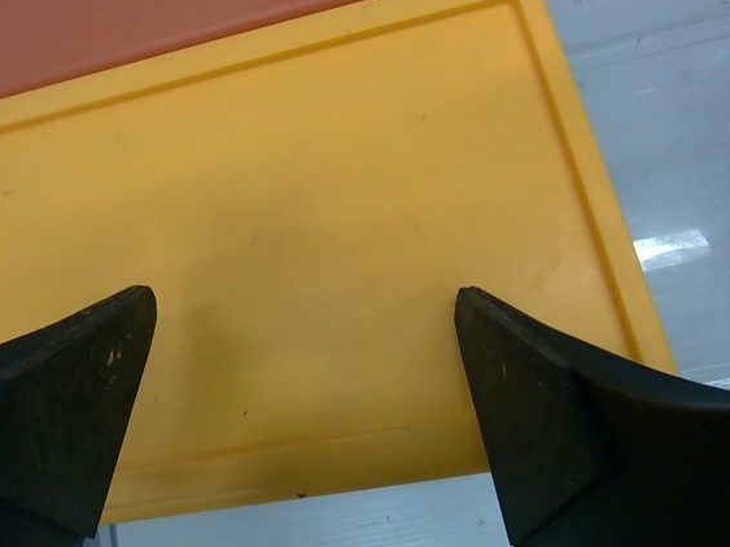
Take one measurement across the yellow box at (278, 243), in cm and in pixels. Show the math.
Physical size ≈ 16.3 cm
Opposite edges: (223, 39), (346, 489)
Size in the image = √((346 - 223)² + (489 - 39)²) = 467 px
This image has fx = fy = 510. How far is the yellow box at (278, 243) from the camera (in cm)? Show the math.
Distance from the camera = focal length · physical size / size in the image = 510 · 16.3 / 467 = 17.8 cm
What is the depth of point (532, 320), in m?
0.112
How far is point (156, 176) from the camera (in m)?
0.186
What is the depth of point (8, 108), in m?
0.204
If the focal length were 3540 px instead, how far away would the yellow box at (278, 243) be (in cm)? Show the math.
Distance from the camera = focal length · physical size / size in the image = 3540 · 16.3 / 467 = 123.6 cm
